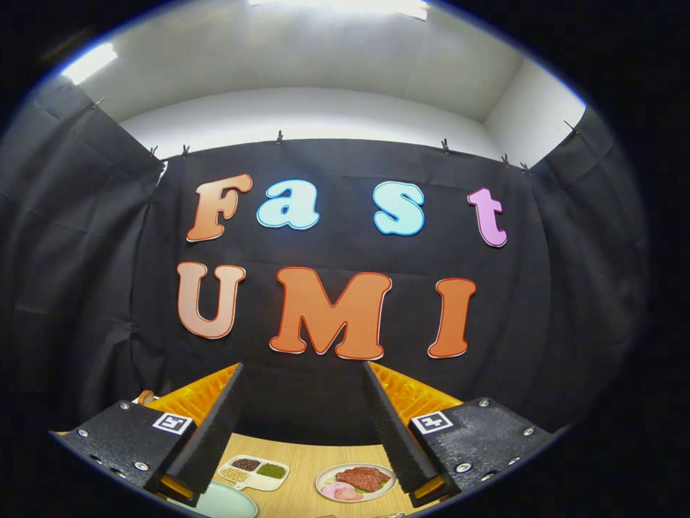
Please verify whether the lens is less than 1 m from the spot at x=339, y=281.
yes
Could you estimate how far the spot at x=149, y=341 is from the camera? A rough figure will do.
0.65 m
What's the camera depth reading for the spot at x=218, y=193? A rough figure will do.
0.77 m
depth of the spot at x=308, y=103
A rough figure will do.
1.04 m
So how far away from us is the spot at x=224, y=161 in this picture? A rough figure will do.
0.80 m
